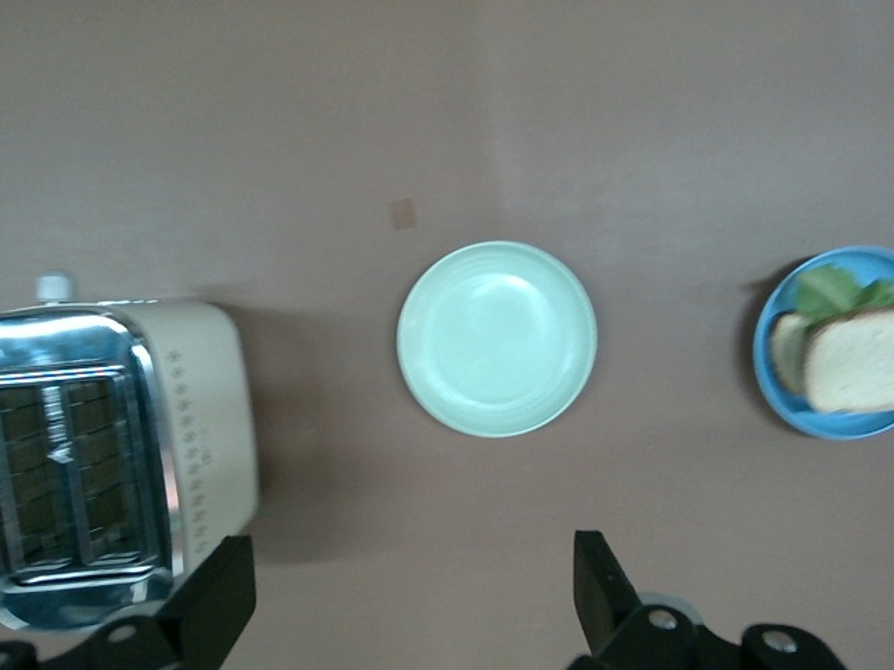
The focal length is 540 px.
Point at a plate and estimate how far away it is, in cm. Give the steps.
Pixel: (497, 320)
Edge pixels: (397, 339), (595, 339)
Size in pixels = 595 - 397 = 198 px
True size ≈ 20.3 cm
Distance = focal length × true size / size in pixels = 540 × 20.3 / 198 = 55.4 cm
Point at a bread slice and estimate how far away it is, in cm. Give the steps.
Pixel: (848, 355)
Edge pixels: (848, 316), (848, 411)
Size in pixels = 411 - 316 = 95 px
True size ≈ 9.5 cm
Distance = focal length × true size / size in pixels = 540 × 9.5 / 95 = 54.0 cm
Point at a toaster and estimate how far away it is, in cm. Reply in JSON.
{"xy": [129, 464], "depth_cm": 39.8}
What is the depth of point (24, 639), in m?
0.60
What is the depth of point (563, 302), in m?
0.56
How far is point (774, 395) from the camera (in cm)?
56.2
